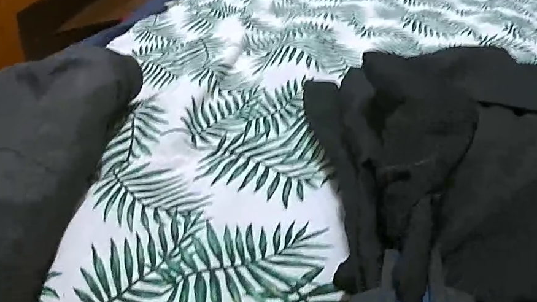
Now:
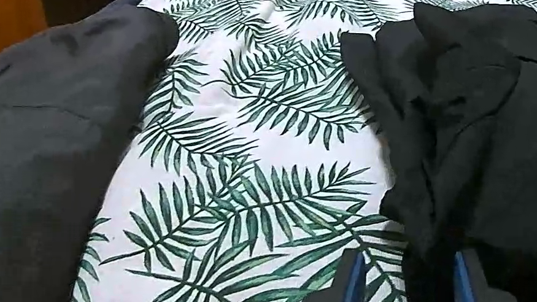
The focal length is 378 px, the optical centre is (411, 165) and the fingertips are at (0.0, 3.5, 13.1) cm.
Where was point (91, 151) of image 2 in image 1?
[46, 199]
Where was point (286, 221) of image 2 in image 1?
[237, 289]
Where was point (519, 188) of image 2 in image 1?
[485, 241]
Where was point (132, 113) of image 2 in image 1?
[91, 161]
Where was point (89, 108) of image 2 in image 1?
[46, 153]
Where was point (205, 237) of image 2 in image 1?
out of view
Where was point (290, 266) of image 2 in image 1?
out of view
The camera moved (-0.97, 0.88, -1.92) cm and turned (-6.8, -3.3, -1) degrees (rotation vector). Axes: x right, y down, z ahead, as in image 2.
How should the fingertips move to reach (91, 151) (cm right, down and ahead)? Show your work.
In image 1: (46, 199)
Lens distortion: too large to triangulate
Depth ≈ 19.6 cm
Right of the camera ≈ -22.6 cm
Down from the camera ≈ -1.0 cm
Offset = (right, down, depth) - fingertips = (-22.6, -1.0, 19.6) - (0.0, 3.5, 13.1) = (-22.6, -4.5, 6.5) cm
If I closed now, would that point be between the fingertips? no
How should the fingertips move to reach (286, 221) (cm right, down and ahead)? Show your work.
In image 1: (237, 289)
Lens distortion: too large to triangulate
Depth ≈ 19.9 cm
Right of the camera ≈ -6.9 cm
Down from the camera ≈ 3.1 cm
Offset = (right, down, depth) - fingertips = (-6.9, 3.1, 19.9) - (0.0, 3.5, 13.1) = (-6.9, -0.4, 6.8) cm
If I closed now, would that point be between the fingertips? no
